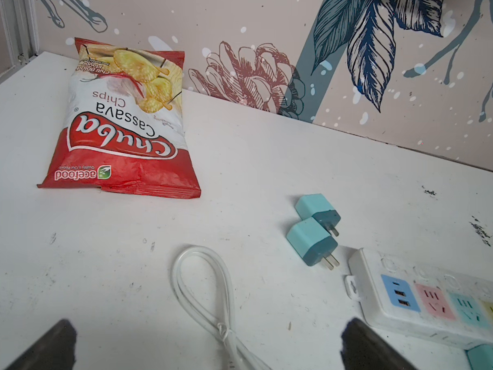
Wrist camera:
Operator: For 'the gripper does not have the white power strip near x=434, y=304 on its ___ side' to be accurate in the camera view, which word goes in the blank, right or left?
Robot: Left.
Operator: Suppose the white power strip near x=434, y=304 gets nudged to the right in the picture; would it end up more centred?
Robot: No.
